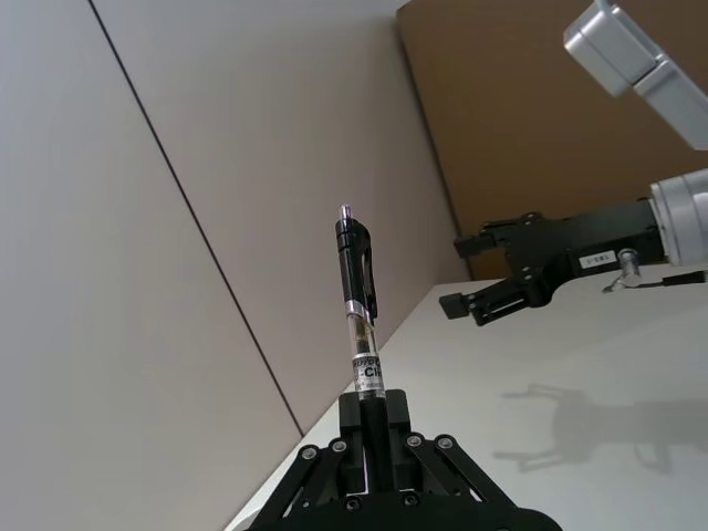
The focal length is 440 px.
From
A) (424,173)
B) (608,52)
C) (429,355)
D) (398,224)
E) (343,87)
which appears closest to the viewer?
(608,52)

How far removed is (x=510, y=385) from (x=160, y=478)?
1.313 feet

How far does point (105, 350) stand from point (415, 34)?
746 millimetres

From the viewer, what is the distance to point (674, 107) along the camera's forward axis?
238 millimetres

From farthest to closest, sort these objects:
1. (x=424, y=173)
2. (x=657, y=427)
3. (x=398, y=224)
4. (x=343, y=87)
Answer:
(x=424, y=173), (x=398, y=224), (x=343, y=87), (x=657, y=427)

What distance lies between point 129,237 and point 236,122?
20.1 centimetres

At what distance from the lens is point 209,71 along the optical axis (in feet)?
1.695

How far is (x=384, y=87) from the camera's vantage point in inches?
32.14

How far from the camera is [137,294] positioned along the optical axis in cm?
42.5

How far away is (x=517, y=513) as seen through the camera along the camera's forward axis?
0.110 metres

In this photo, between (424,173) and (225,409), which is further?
(424,173)

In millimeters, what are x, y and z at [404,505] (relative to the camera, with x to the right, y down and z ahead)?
(13, 65, 115)

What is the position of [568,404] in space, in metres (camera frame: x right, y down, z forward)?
(0.234, 0.160, 0.477)

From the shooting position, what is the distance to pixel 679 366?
485 mm

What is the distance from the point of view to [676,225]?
26.4cm

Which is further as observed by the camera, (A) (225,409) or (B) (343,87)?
(B) (343,87)

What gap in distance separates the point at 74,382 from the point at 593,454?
1.556 ft

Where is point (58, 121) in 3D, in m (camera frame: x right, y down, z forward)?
(-0.267, -0.124, 0.387)

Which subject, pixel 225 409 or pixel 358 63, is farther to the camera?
pixel 358 63

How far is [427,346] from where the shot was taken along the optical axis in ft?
2.215

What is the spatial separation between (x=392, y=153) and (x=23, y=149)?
57.9cm

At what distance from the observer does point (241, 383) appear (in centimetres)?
50.6

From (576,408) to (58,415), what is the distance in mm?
501
